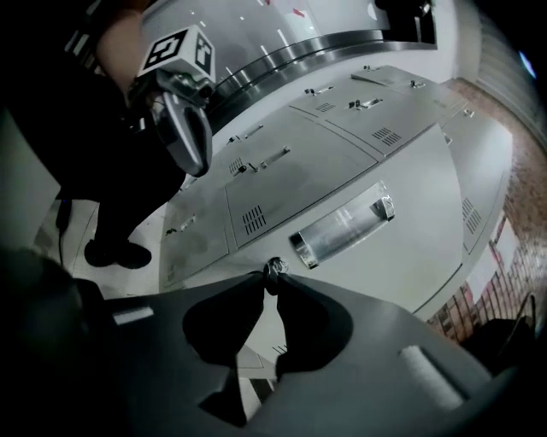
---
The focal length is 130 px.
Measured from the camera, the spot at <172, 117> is 0.096 m away.
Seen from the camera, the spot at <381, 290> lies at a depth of 0.168 m.
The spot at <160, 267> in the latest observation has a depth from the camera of 0.494 m.
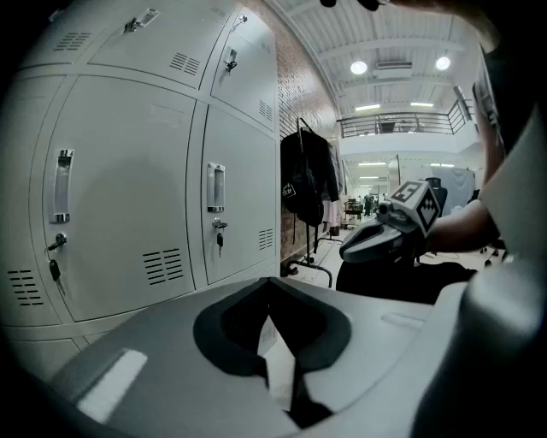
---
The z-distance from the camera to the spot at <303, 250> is 1.905 m.
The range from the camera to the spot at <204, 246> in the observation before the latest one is 0.389 m.
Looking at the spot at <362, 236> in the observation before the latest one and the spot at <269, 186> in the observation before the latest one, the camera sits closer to the spot at <362, 236> in the observation before the latest one.
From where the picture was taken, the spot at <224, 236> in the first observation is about 0.366 m away.
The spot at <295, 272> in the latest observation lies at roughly 1.478 m from the camera.
